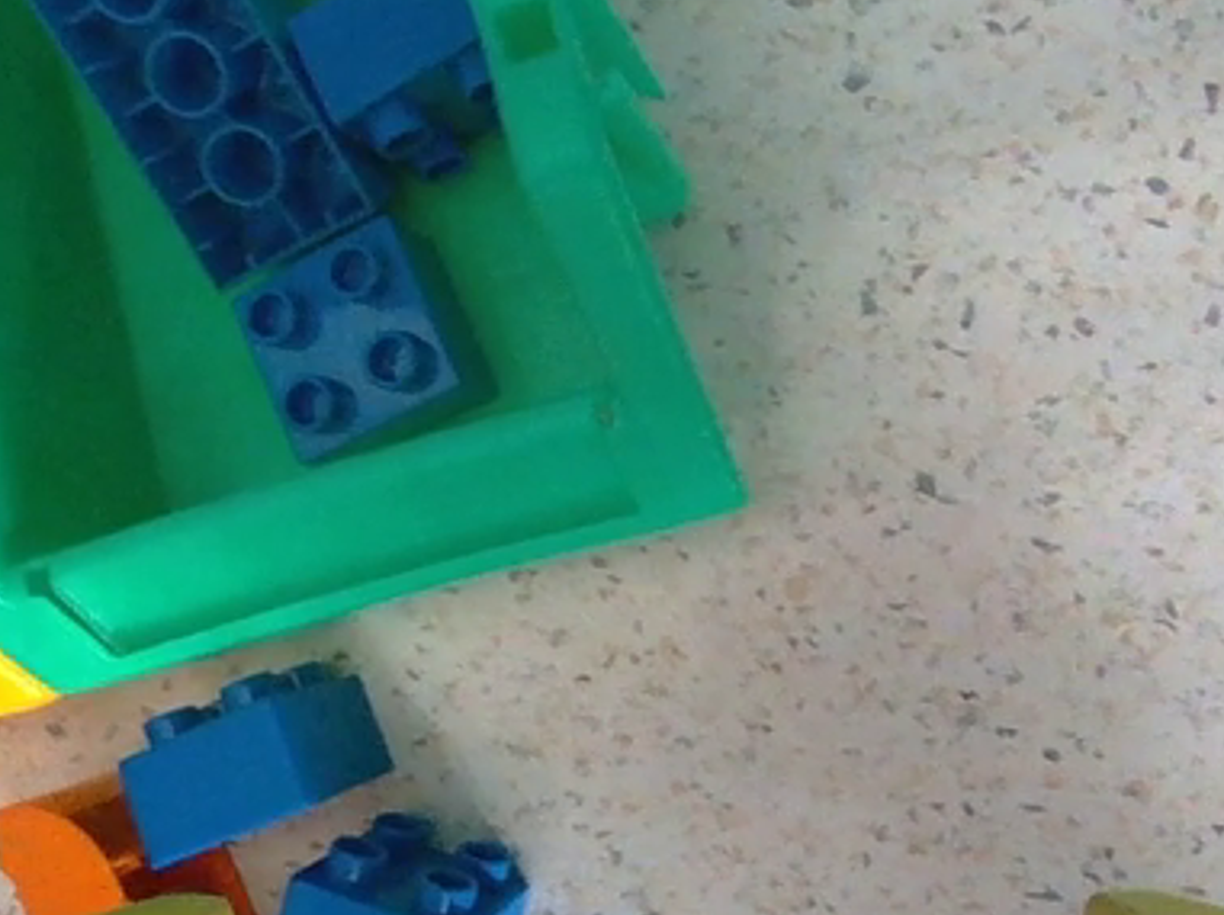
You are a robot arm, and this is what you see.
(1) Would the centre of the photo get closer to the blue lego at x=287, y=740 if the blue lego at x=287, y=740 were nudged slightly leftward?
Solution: No
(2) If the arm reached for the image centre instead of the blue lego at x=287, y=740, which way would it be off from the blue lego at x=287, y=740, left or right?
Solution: Right
